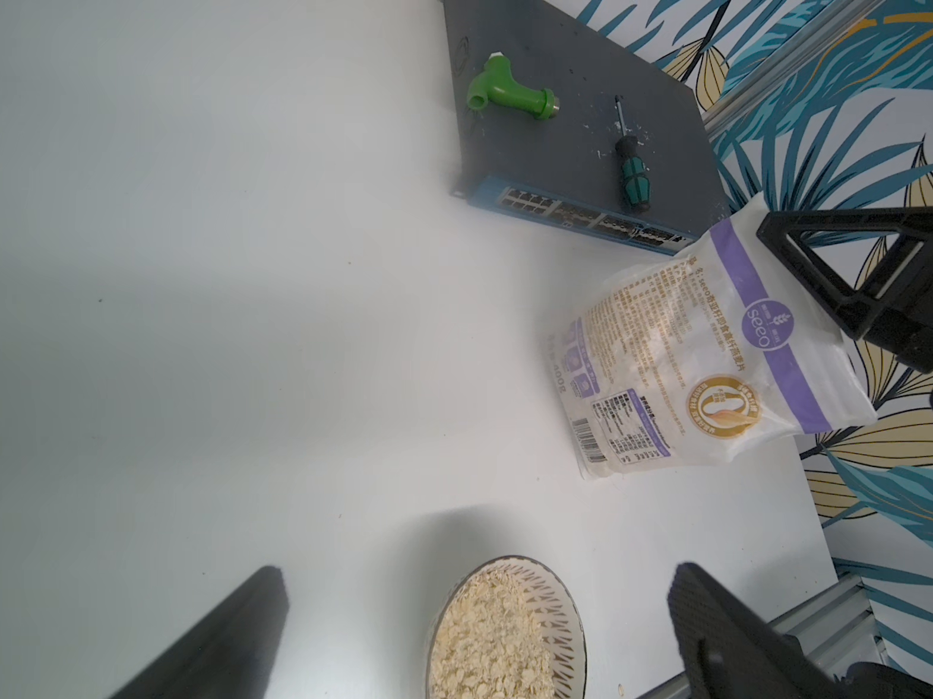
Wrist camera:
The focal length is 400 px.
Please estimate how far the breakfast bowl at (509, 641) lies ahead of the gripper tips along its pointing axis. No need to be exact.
about 3 in
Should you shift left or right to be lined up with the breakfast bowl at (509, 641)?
right
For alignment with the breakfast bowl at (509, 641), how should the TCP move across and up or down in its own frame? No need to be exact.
1 in to the right; 7 in down
